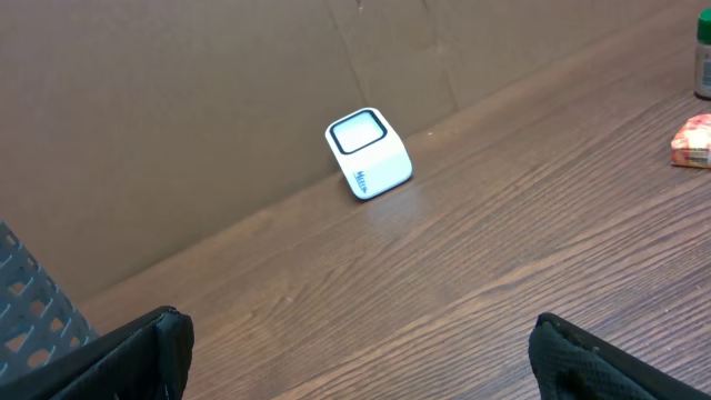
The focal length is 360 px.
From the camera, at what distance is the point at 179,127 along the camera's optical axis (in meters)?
0.559

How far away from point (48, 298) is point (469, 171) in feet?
1.432

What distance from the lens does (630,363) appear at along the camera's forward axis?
6.6cm

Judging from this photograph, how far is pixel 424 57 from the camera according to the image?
23.11 inches

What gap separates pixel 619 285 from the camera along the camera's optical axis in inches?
9.89

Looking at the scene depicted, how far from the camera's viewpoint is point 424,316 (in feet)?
0.979

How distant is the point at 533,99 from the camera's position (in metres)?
0.539

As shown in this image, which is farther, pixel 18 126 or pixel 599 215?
pixel 18 126

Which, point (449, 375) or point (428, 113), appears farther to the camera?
point (428, 113)

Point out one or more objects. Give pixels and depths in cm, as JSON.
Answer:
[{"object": "scanner", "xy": [369, 155], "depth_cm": 47.7}, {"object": "cardboard wall", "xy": [222, 100], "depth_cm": 55.4}]

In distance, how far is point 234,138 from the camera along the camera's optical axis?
58.3 centimetres

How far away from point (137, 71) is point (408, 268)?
0.474 meters

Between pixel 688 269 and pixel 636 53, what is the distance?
1.403 ft

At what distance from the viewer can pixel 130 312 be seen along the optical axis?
50.7cm

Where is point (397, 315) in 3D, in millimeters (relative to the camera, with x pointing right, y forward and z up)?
(35, 311, -99)

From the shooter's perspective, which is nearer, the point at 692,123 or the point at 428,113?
the point at 692,123

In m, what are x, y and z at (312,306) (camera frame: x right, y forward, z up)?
(-0.045, 0.365, -0.107)

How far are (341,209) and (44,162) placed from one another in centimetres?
46.2
